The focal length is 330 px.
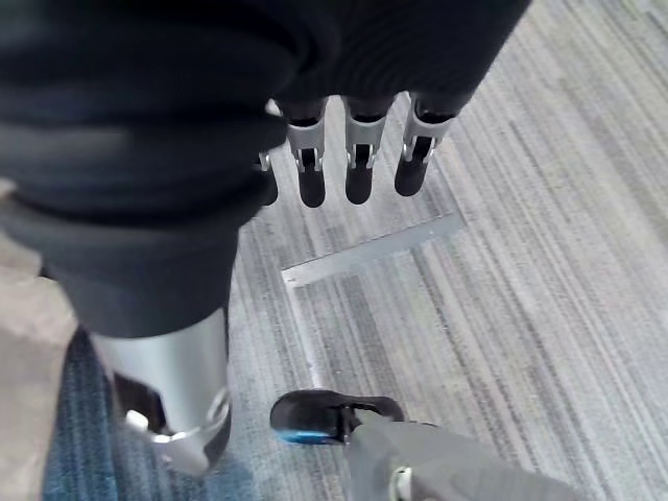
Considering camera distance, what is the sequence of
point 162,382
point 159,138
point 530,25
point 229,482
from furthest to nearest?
point 530,25, point 229,482, point 162,382, point 159,138

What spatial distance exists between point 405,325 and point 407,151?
36.9 centimetres

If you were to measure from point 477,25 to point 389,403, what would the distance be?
443mm

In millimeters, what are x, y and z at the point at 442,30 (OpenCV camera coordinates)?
(24, -46, 64)

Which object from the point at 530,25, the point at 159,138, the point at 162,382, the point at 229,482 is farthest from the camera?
the point at 530,25

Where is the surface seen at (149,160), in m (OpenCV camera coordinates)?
(-0.025, -0.016, 0.050)

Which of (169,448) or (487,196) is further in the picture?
(487,196)

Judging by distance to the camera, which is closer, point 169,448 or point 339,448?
point 169,448

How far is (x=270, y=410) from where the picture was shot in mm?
461

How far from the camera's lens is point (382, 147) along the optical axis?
1.823 feet

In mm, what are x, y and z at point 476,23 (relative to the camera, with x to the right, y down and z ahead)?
(31, -48, 65)

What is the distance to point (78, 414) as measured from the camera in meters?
0.465

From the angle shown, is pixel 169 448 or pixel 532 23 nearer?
pixel 169 448

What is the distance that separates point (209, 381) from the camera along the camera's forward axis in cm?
7.6

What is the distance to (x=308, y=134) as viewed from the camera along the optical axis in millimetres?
144

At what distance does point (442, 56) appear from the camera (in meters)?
0.070

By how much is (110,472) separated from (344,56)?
570mm

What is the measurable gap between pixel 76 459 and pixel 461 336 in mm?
559

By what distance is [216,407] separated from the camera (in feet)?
0.266

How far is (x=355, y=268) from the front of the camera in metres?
0.507

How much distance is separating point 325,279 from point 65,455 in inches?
17.08

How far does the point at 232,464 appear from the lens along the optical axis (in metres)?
0.447

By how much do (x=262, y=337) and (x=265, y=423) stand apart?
0.383 feet
